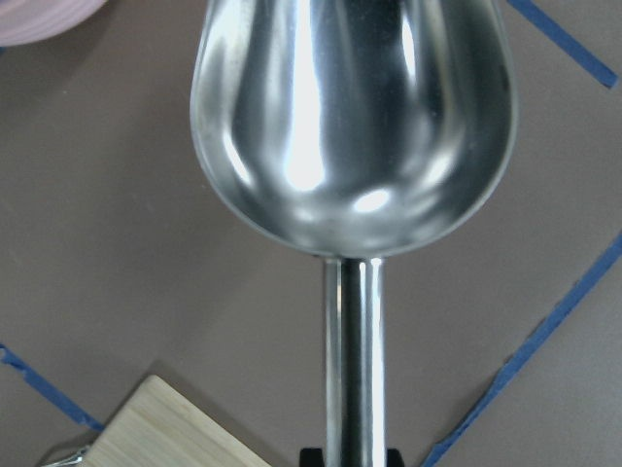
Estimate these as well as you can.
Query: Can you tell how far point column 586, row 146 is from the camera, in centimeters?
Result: roughly 29.4 cm
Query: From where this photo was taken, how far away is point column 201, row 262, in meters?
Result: roughly 0.302 m
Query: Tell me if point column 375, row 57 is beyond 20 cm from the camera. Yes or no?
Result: no
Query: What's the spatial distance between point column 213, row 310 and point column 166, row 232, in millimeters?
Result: roughly 61 mm
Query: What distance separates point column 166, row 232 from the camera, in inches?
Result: roughly 11.8 in
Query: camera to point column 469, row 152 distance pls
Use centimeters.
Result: roughly 12.2 cm
